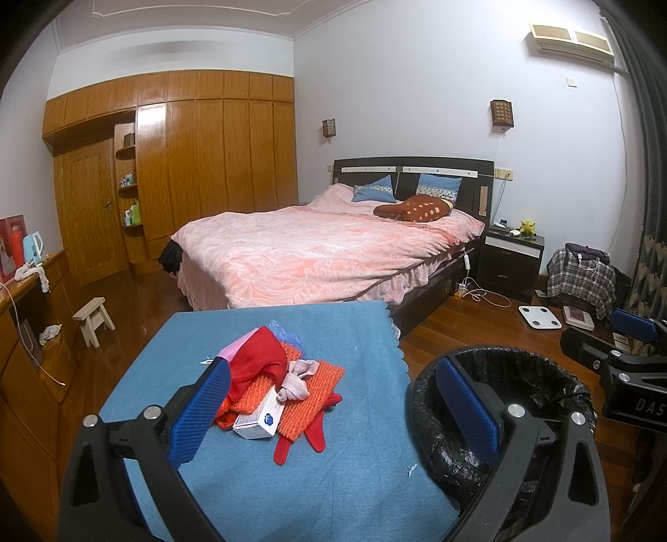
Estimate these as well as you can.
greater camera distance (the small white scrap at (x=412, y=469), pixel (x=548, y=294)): Pixel (x=548, y=294).
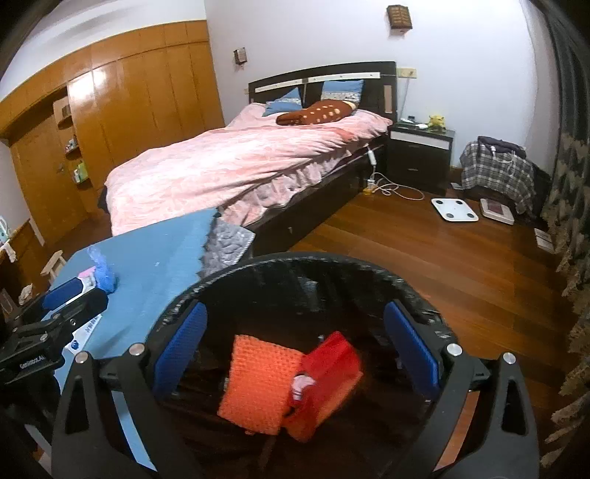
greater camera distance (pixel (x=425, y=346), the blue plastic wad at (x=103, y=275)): The blue plastic wad at (x=103, y=275).
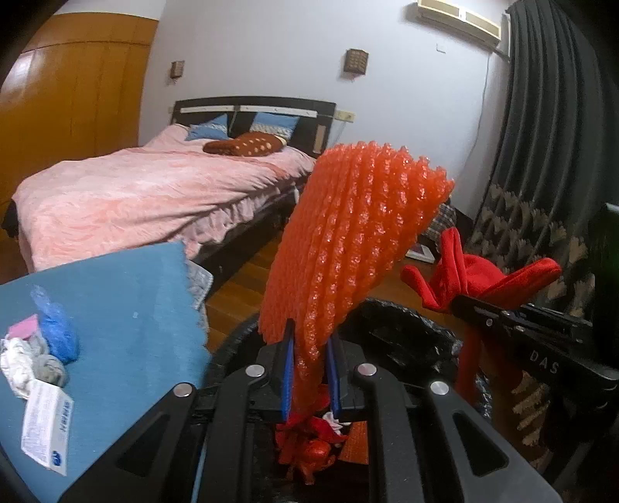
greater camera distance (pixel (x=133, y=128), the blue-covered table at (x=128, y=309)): Pixel (x=133, y=128).
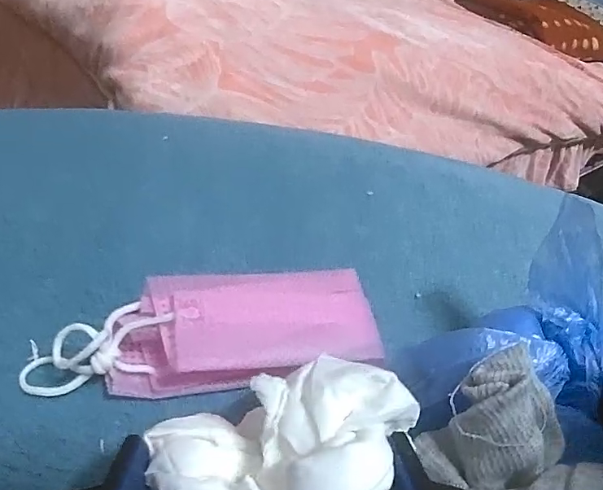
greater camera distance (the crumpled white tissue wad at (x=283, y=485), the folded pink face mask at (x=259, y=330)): The folded pink face mask.
